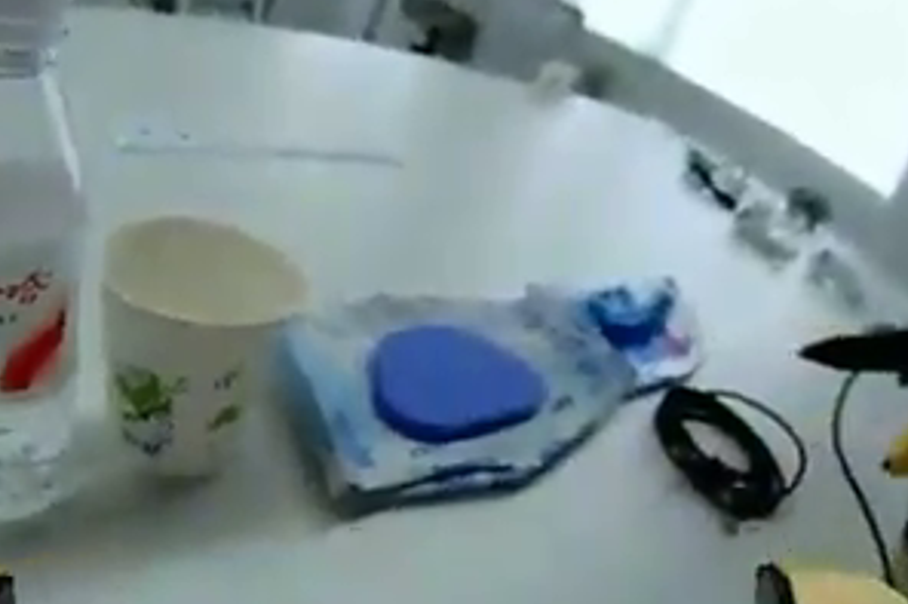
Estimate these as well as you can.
<question>how long is the paper cup actually, not in the image</question>
<answer>3.7 in</answer>
